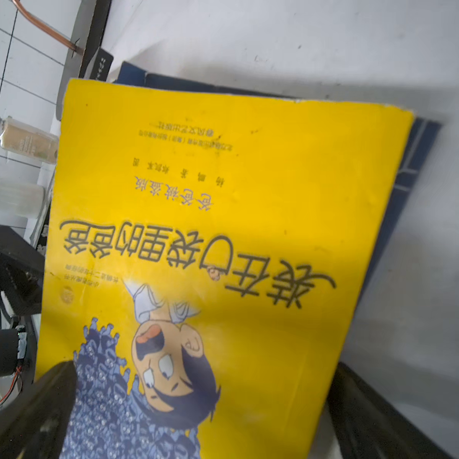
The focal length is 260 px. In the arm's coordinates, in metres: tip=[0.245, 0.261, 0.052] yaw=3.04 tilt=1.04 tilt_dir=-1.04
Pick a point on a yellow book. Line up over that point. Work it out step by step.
Yellow book: at (219, 201)
Where the gripper would land: (201, 375)
Error right in the image ≈ 0.017 m
Error up in the image ≈ 0.057 m
Image right, in the arm's axes = (cos(yaw), sin(yaw)) = (cos(3.04), sin(3.04)) = (-0.995, 0.101)
Image up, in the arm's axes = (-sin(yaw), cos(yaw)) = (-0.101, -0.995)
Move = error right * image right + error up * image up = 0.017 * (-0.995, 0.101) + 0.057 * (-0.101, -0.995) = (-0.023, -0.055) m
New position = tip + move = (0.245, 0.261) + (-0.023, -0.055) = (0.222, 0.206) m
Distance to move = sqrt((-0.023)^2 + (-0.055)^2) = 0.060 m
Lined up before the move (within 0.02 m)? 0.060 >= 0.02, so no
